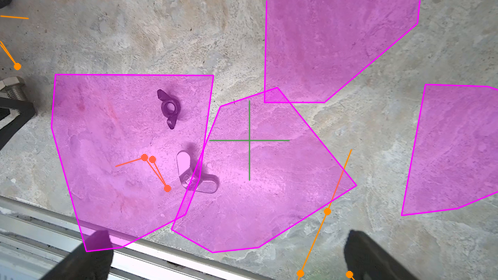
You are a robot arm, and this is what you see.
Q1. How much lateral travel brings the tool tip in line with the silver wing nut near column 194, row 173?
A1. 1.3 inches to the left

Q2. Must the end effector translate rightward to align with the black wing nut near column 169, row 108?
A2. No

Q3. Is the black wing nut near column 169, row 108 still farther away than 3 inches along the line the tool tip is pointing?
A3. Yes

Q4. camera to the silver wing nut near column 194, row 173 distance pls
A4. Roughly 9.9 inches

